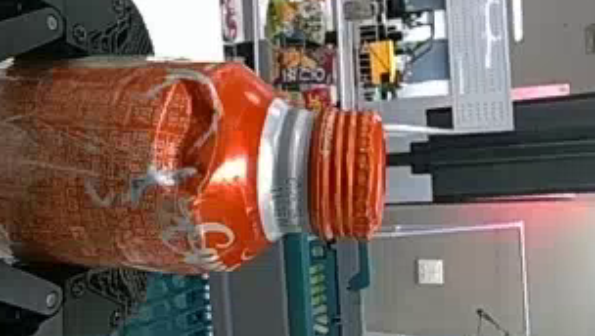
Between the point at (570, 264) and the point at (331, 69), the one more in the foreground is the point at (331, 69).
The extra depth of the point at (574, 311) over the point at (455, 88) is 0.6 metres.
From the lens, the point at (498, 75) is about 1.4 metres away.
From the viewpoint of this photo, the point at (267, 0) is 1.5 metres away.
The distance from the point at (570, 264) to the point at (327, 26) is 1.6 metres.
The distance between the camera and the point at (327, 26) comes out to 1.6 metres.
